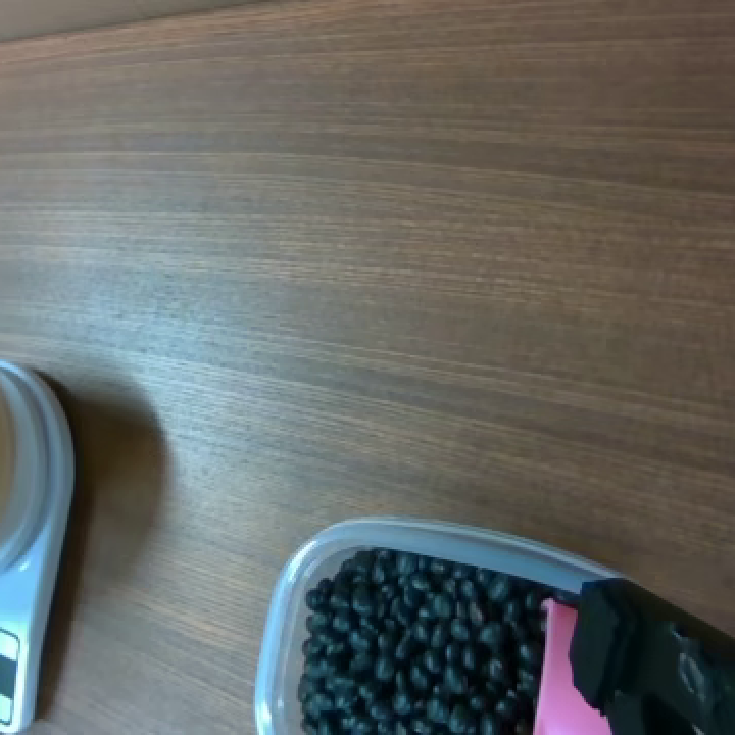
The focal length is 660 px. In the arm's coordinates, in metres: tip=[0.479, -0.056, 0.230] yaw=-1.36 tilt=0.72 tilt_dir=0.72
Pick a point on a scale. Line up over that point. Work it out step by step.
Scale: at (5, 580)
Going straight down, the gripper lands at: (453, 537)
Offset right in the picture: about -0.276 m
Offset up in the picture: about -0.040 m
Picture right, in the arm's axes = (cos(yaw), sin(yaw)) = (cos(-1.36), sin(-1.36)) = (0.209, -0.978)
Picture up, in the arm's axes = (-sin(yaw), cos(yaw)) = (0.978, 0.209)
Move = offset right * picture right + offset up * picture up = -0.276 * (0.209, -0.978) + (-0.040) * (0.978, 0.209) = (-0.097, 0.262) m
Target = tip + move = (0.479, -0.056) + (-0.097, 0.262) = (0.382, 0.206) m
Length of the move = sqrt((-0.097)^2 + 0.262^2) = 0.279 m
Lined up before the move (within 0.02 m)? 0.279 >= 0.02, so no
